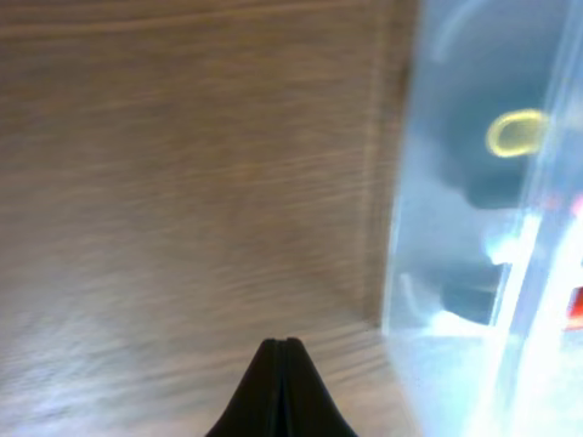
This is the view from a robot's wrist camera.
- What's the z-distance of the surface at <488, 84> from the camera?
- 153 mm
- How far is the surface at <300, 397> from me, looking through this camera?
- 65 mm
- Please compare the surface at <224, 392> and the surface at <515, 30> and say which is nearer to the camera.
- the surface at <515, 30>
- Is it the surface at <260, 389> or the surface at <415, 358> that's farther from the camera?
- the surface at <415, 358>
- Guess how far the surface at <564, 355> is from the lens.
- 208 mm
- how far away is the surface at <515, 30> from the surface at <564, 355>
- 166 mm
